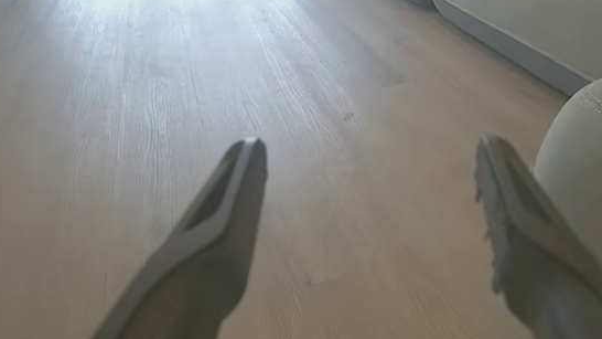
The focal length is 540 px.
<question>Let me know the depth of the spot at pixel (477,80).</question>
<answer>It's 132.2 cm away.</answer>
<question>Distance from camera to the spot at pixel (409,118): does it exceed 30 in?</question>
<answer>yes</answer>
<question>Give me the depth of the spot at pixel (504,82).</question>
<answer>Around 130.0 cm.</answer>
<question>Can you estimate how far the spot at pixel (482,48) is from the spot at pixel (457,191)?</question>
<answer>The distance is about 68.8 cm.</answer>
